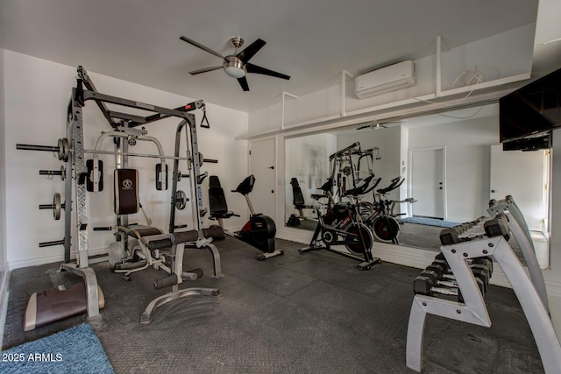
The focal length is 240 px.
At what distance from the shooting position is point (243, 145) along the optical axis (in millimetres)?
5848

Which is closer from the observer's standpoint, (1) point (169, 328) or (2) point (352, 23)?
(1) point (169, 328)

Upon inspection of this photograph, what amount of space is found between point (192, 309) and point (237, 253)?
1.82 metres

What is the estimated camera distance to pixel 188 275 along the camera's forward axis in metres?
2.37

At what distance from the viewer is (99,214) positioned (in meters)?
3.81

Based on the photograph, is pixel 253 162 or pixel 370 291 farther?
pixel 253 162

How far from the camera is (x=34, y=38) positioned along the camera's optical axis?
2.87 meters

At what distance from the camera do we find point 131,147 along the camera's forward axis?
414 cm

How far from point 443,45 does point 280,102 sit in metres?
2.96

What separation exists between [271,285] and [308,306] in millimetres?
596

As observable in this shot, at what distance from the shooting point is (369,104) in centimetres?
370

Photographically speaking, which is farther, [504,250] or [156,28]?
[156,28]

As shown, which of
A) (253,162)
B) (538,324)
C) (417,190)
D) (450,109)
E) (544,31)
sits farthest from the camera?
(253,162)

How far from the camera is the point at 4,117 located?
3109 millimetres

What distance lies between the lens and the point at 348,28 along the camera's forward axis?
268 centimetres

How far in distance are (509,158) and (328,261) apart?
110 inches

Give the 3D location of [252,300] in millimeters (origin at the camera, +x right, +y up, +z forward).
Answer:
(-285, -1140, 2400)

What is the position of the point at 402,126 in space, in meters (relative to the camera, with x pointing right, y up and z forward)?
(2.02, 1.00, 3.96)

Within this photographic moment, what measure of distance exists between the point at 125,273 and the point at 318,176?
3.81m

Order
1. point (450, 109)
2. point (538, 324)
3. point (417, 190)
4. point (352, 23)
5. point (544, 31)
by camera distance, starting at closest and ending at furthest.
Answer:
point (538, 324) < point (544, 31) < point (352, 23) < point (450, 109) < point (417, 190)

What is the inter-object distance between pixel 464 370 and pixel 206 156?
494cm

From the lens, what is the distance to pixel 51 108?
3.46m

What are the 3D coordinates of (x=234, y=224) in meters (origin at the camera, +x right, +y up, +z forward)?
(-1.09, -0.90, 5.70)
